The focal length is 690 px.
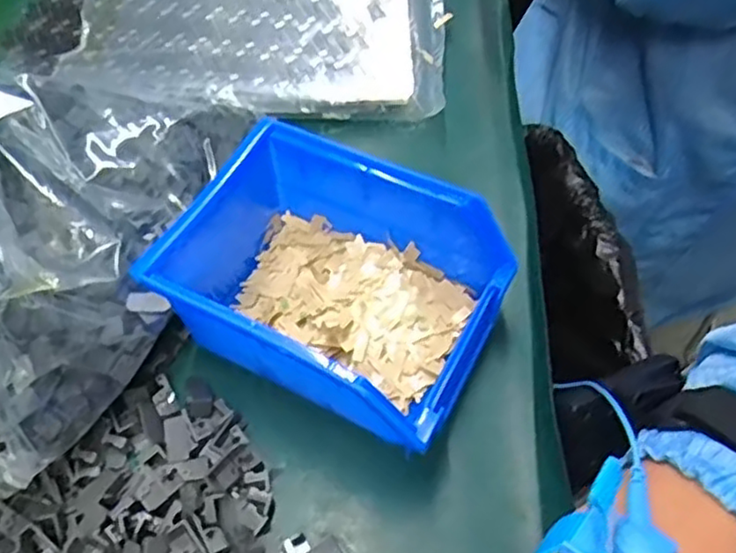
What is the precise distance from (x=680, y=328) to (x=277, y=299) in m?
1.035

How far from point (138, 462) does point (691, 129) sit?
54.3 centimetres

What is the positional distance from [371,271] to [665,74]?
1.316 feet

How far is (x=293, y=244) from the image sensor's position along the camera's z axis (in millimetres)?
374

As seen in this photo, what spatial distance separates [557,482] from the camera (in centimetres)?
29.9

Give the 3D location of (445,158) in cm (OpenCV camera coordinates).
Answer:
(4.8, -7.3, 42.6)

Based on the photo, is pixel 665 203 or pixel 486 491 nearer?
pixel 486 491

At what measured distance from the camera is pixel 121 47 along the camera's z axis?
46.2cm

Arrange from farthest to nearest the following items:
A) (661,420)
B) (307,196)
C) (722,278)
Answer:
(722,278) → (307,196) → (661,420)

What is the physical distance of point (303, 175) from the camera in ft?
1.148

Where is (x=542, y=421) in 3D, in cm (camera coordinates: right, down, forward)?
(7.9, 6.5, 31.1)

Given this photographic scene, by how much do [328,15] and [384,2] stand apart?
44mm

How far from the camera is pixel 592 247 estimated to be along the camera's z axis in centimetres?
56.4

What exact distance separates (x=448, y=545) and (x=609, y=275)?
32.0 cm

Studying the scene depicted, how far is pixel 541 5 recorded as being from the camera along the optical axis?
692mm

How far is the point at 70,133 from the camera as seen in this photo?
0.355 metres

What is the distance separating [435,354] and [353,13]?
10.57 inches

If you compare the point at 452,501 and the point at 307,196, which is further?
the point at 307,196

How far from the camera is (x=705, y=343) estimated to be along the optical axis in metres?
0.321

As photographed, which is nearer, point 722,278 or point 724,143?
point 724,143

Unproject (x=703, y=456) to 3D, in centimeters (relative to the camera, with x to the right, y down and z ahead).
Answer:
(12.2, 6.5, 25.0)

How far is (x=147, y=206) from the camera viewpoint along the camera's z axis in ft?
1.107

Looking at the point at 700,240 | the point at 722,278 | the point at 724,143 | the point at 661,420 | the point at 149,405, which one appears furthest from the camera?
the point at 722,278
